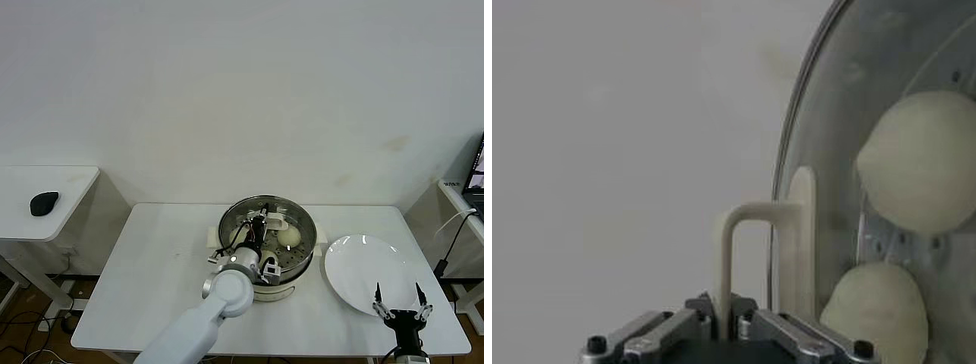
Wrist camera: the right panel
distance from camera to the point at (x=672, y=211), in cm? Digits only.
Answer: 48.4
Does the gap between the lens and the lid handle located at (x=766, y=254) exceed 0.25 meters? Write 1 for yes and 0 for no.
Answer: 1
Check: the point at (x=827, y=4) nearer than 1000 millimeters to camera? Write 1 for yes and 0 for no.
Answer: 1
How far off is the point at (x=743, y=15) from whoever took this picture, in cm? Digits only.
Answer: 56.2
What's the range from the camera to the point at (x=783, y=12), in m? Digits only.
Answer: 0.572
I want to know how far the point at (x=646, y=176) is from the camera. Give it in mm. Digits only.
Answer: 492
